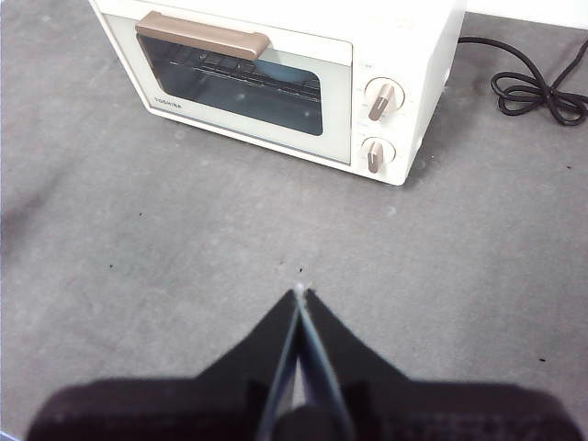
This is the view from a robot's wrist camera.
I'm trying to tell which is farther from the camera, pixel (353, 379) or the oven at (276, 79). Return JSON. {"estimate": "oven at (276, 79)"}
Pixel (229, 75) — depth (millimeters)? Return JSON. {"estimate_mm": 469}
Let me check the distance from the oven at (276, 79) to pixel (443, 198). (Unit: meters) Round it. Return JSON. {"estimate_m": 0.24}
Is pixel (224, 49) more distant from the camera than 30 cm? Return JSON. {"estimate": true}
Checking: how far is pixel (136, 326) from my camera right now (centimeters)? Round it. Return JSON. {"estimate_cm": 44}
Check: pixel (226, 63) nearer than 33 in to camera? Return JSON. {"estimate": true}
